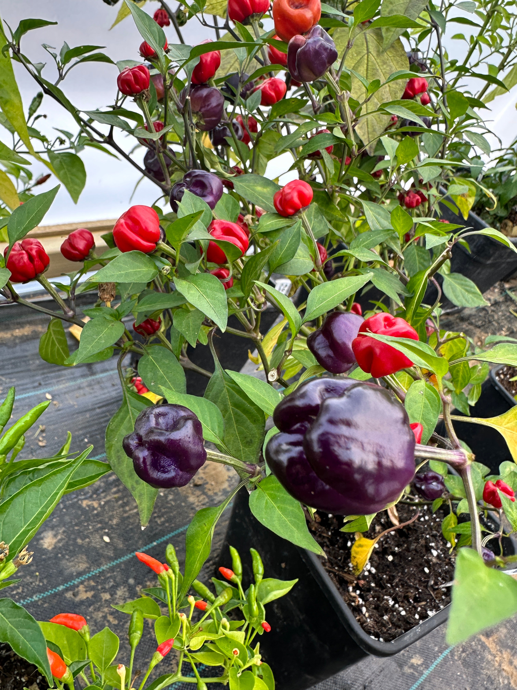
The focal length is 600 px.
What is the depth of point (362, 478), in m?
0.16
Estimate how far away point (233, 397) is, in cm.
27.2
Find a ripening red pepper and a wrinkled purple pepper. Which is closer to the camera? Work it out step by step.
Ripening red pepper: pixel (379, 350), depth ≈ 19.1 cm
Wrinkled purple pepper: pixel (342, 446), depth ≈ 15.8 cm
Compare the depths: 15.8 < 19.1
Closer to the camera: wrinkled purple pepper
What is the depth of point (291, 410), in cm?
17.5
